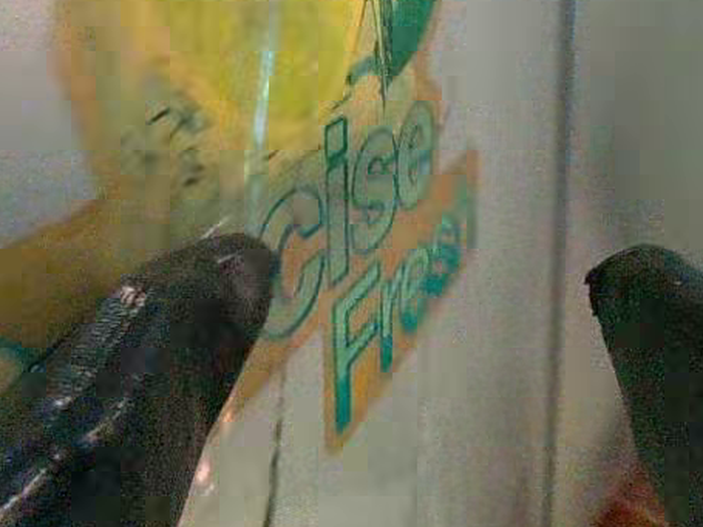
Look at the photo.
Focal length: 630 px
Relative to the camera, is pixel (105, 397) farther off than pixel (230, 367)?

No.

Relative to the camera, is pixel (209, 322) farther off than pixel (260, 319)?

No.

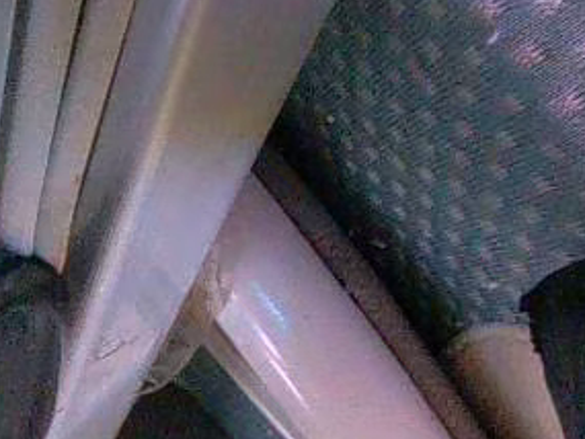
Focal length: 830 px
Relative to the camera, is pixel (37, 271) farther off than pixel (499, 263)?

No.

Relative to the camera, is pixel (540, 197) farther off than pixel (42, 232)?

Yes.

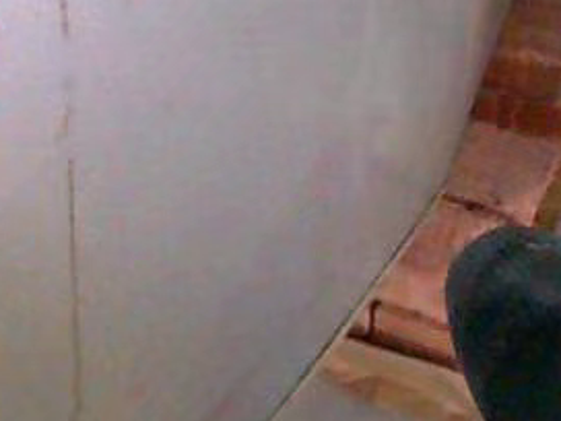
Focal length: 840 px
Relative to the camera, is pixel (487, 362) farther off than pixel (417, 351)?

No.

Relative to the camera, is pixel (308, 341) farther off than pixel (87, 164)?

Yes.

